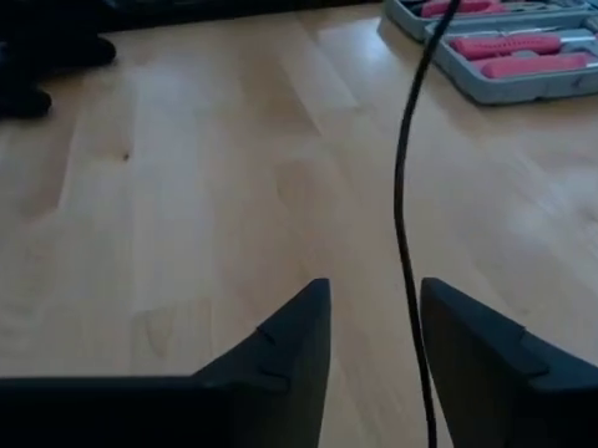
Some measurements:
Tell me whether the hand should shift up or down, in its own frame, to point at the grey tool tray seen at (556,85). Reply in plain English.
It's up in the gripper's frame.
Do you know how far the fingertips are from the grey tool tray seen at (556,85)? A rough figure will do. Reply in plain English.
It measures 299mm.
